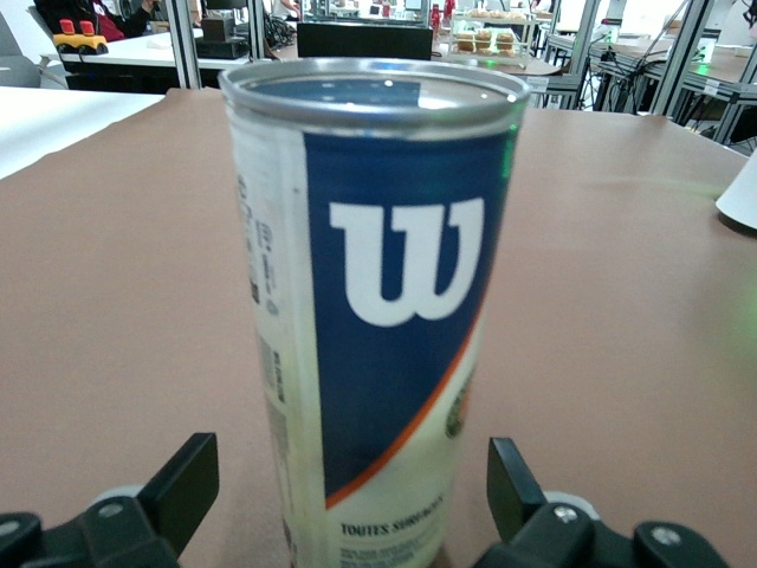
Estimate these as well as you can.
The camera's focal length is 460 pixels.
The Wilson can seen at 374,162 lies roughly 11.1 centimetres from the fingertips.
